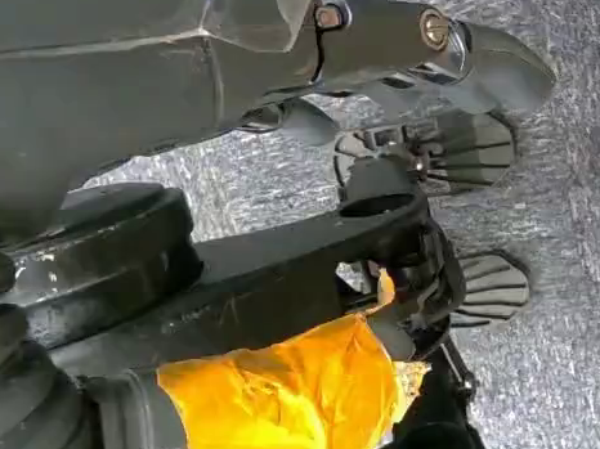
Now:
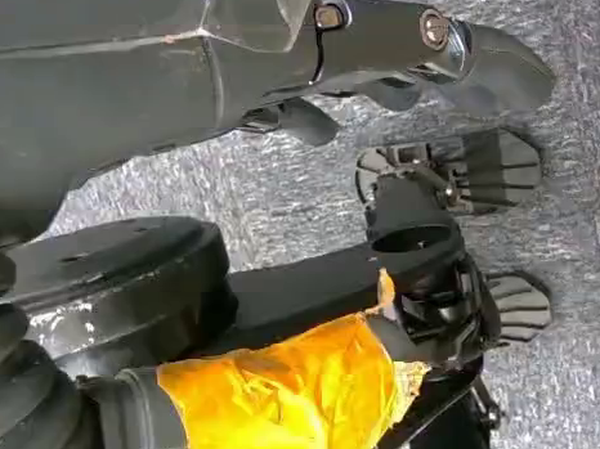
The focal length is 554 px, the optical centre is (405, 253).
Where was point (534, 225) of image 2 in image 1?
[511, 204]
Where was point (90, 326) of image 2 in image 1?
[53, 275]
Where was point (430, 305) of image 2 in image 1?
[394, 267]
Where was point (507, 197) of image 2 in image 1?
[483, 176]
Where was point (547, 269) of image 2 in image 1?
[525, 247]
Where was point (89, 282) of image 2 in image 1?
[52, 236]
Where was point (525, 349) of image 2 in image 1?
[506, 327]
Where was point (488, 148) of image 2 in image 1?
[462, 129]
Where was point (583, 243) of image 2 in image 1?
[559, 220]
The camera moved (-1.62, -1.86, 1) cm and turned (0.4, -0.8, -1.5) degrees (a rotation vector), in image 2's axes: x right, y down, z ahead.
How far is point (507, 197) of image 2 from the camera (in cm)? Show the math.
Same point in image 1: (483, 176)
Lens distortion: small
Without the rotation = (483, 176) rotated by (-0.4, 0.8, 1.5) degrees = (493, 182)
Disparity in y = 182 - 197 = -15 px
Pixels from centre = 182 - 253 = -71 px
Depth = (focal length * move down - pixels from centre * move ahead) / disparity = (554 * (-1.86) - (-71) * 1) / (-15) = (-1030.44 - (-71)) / (-15) = -959.44 / (-15) = 64.0 cm
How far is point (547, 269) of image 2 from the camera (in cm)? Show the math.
Same point in image 1: (525, 247)
Lens distortion: small
Without the rotation = (525, 247) rotated by (-0.4, 0.8, 1.5) degrees = (533, 254)
Disparity in y = 254 - 269 = -15 px
Pixels from centre = 254 - 253 = 1 px
Depth = (focal length * move down - pixels from centre * move ahead) / disparity = (554 * (-1.86) - 1 * 1) / (-15) = (-1030.44 - 1) / (-15) = -1031.44 / (-15) = 68.8 cm
